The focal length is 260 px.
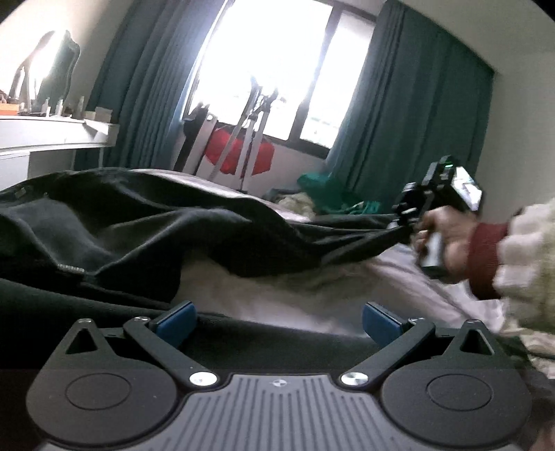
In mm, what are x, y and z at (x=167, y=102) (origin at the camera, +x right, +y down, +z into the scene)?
(-753, -934, 1431)

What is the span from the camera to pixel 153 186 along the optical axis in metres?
0.327

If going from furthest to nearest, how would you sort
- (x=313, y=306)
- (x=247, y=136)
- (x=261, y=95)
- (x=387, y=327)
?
1. (x=247, y=136)
2. (x=261, y=95)
3. (x=313, y=306)
4. (x=387, y=327)

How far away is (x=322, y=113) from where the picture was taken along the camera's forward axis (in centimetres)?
177.0

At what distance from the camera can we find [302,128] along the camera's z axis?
1806 mm

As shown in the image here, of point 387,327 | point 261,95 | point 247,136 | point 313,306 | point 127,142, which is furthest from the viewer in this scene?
point 127,142

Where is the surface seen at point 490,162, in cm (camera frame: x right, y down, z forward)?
(176.8, -66.5, 156.5)

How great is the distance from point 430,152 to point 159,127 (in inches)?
78.03

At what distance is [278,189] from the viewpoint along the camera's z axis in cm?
154.9

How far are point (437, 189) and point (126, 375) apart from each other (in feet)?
1.276

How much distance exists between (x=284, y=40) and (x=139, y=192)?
1.959 meters

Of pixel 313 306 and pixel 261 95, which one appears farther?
pixel 261 95

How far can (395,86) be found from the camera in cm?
149.4

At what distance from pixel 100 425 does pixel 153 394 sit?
1.7 cm

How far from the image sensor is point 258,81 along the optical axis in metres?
1.062

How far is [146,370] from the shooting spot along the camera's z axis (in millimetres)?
57

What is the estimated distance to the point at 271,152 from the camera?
1.371 metres

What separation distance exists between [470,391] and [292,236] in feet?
0.954

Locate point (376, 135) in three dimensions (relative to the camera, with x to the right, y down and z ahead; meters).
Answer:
(0.669, -0.740, 1.614)

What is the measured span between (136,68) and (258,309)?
1.942m

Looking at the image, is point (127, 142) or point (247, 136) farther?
point (127, 142)

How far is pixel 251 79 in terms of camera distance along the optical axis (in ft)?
3.514

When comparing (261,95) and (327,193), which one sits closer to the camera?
(261,95)
